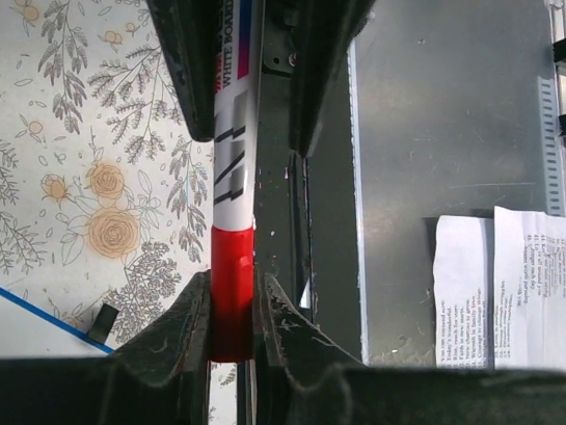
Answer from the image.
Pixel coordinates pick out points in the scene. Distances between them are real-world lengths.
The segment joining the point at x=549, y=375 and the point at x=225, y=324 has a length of 8.9 centimetres.
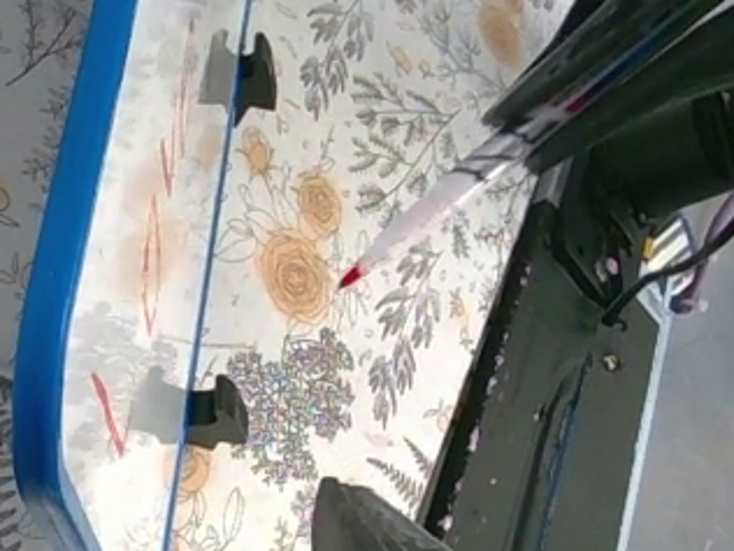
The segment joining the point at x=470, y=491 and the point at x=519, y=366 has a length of 8.4 centimetres.
